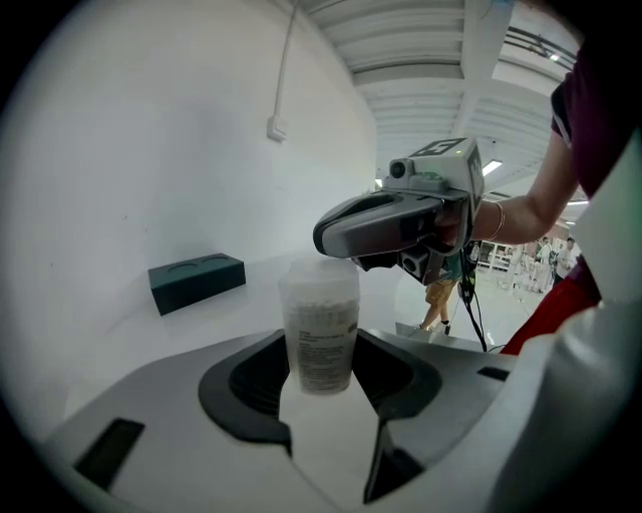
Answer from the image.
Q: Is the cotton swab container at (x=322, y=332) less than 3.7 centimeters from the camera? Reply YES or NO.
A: NO
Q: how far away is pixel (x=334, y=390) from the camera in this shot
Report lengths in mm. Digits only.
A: 82
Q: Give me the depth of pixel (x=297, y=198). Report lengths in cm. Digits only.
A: 75.5
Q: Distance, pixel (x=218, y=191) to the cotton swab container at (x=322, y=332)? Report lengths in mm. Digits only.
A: 545
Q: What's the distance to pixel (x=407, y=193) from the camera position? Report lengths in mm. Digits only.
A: 130
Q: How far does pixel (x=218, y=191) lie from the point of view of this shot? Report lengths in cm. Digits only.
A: 42.0
